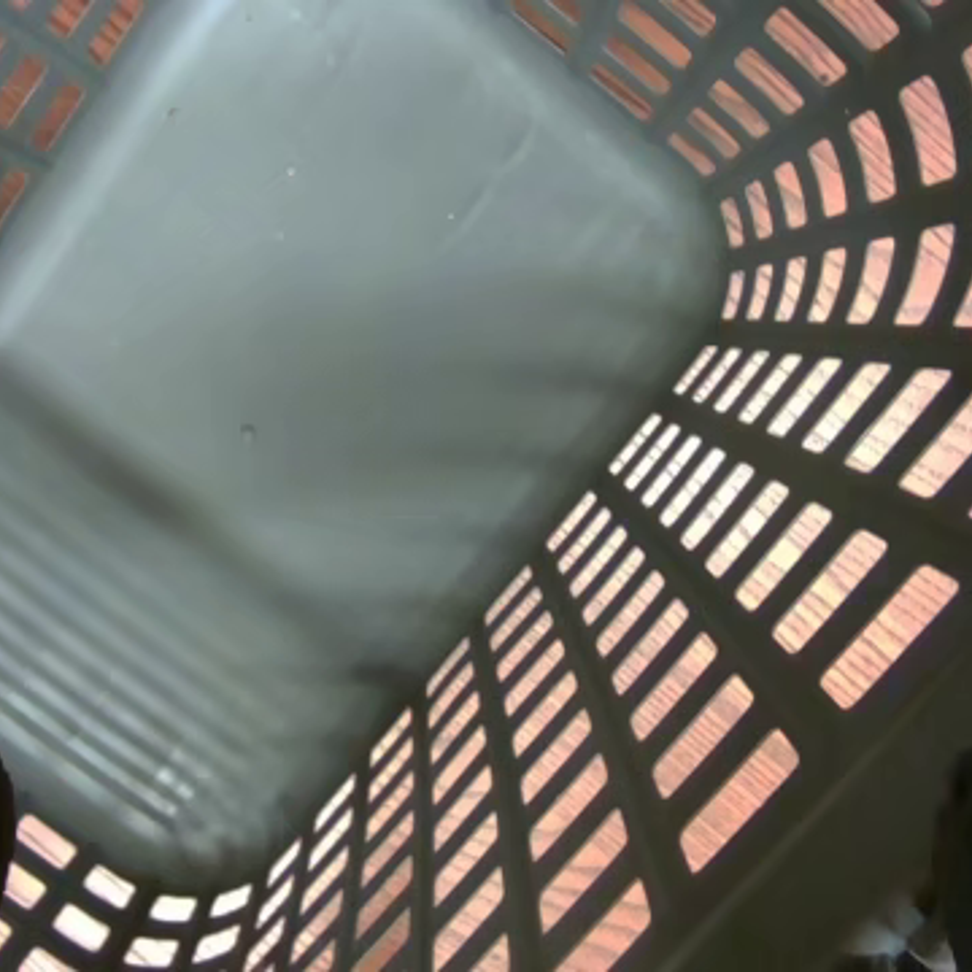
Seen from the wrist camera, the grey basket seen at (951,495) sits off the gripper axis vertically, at 0.7 cm up.
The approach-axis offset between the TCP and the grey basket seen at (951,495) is 6.1 cm.
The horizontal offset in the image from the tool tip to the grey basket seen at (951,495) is 8.4 cm right.
